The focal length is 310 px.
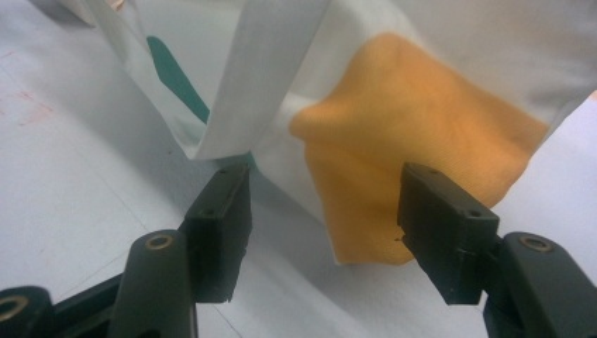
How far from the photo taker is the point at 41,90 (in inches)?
10.04

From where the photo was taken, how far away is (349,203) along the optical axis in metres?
0.12

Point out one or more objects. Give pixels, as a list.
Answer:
- handle strap (254, 78)

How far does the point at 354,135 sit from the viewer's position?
0.363ft

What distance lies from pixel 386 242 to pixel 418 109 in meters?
0.05

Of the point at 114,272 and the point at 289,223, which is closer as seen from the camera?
the point at 114,272

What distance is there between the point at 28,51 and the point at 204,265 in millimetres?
351

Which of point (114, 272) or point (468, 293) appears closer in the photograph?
point (468, 293)

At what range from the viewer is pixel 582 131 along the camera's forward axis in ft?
0.91

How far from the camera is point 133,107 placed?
252 millimetres

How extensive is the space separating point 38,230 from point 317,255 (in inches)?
6.31

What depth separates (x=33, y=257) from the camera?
16.2 cm

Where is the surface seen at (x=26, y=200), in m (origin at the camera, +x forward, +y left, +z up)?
(0.184, 0.165, -0.019)

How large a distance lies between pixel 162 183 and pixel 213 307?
89mm

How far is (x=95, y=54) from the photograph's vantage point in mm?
300

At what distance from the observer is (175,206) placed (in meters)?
0.19

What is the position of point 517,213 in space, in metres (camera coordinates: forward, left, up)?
(0.209, -0.151, -0.031)

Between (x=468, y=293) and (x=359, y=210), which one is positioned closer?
(x=468, y=293)
